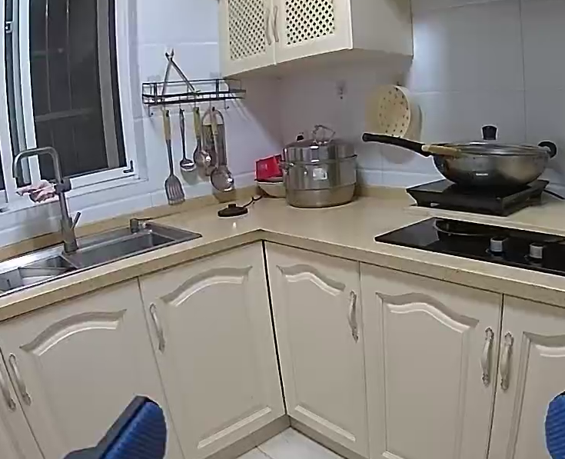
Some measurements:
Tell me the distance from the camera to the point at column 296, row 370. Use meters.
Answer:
1.56
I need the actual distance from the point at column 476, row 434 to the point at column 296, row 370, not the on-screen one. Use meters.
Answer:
0.69
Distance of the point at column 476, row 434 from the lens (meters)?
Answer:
1.02
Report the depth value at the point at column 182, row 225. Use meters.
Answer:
1.70
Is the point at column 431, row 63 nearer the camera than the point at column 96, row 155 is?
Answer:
yes
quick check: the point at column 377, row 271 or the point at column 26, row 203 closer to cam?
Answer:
point at column 377, row 271
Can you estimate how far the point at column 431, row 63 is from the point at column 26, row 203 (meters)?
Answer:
1.55
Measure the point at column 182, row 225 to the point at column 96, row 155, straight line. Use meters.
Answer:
0.51
